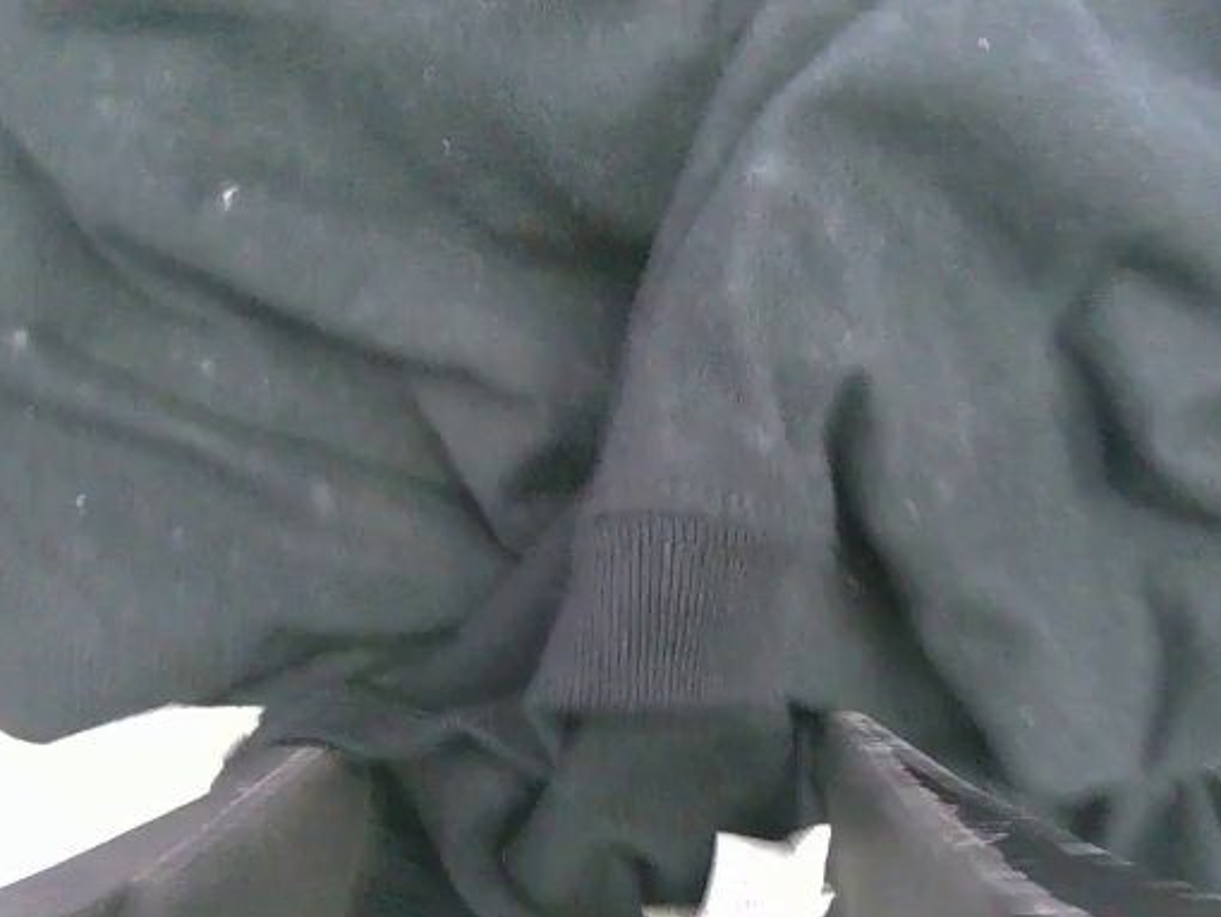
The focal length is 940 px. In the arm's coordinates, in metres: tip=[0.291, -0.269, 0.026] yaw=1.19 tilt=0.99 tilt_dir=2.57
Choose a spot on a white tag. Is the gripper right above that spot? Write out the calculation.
White tag: pixel (767, 891)
Going straight down, the gripper lands at: (595, 736)
Gap right in the picture ~ 0.025 m
Gap up in the picture ~ -0.023 m
Picture right, in the arm's axes = (cos(yaw), sin(yaw)) = (cos(1.19), sin(1.19)) = (0.372, 0.928)
Picture up, in the arm's axes = (-sin(yaw), cos(yaw)) = (-0.928, 0.372)
Move = gap right * picture right + gap up * picture up = 0.025 * (0.372, 0.928) + (-0.023) * (-0.928, 0.372) = (0.031, 0.015) m
New position = tip + move = (0.291, -0.269) + (0.031, 0.015) = (0.322, -0.254) m
Distance to move = sqrt(0.031**2 + 0.015**2) = 0.034 m
Lined up (within 0.02 m)? 0.034 >= 0.02, so no
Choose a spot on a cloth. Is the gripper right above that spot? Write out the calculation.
Cloth: pixel (554, 401)
Going straight down, the gripper lands at: (595, 736)
Gap right in the picture ~ -0.009 m
Gap up in the picture ~ 0.050 m
Picture right, in the arm's axes = (cos(yaw), sin(yaw)) = (cos(1.19), sin(1.19)) = (0.372, 0.928)
Picture up, in the arm's axes = (-sin(yaw), cos(yaw)) = (-0.928, 0.372)
Move = gap right * picture right + gap up * picture up = -0.009 * (0.372, 0.928) + 0.050 * (-0.928, 0.372) = (-0.050, 0.010) m
New position = tip + move = (0.291, -0.269) + (-0.050, 0.010) = (0.241, -0.259) m
Distance to move = sqrt((-0.050)**2 + 0.010**2) = 0.051 m
Lined up (within 0.02 m)? 0.051 >= 0.02, so no
